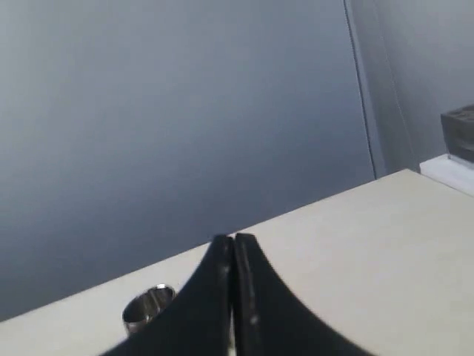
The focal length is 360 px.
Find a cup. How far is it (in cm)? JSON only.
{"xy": [149, 305], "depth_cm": 47.2}
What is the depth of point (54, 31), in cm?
76.2
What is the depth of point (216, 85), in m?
0.862
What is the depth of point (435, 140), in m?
0.913
